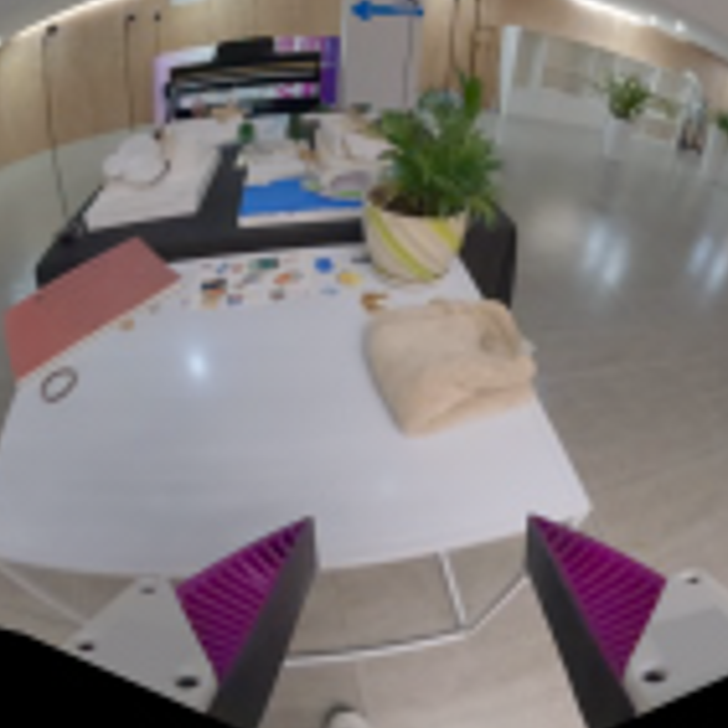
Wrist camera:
Question: depth of the spot at column 653, row 462
Round it.
Answer: About 5 feet

Question: depth from camera for the spot at column 281, row 715
Round it.
Answer: About 3 feet

Question: I need to know if the spot at column 689, row 255 is closer than 20 feet to the camera. Write 1 for yes and 0 for no.
Answer: 1

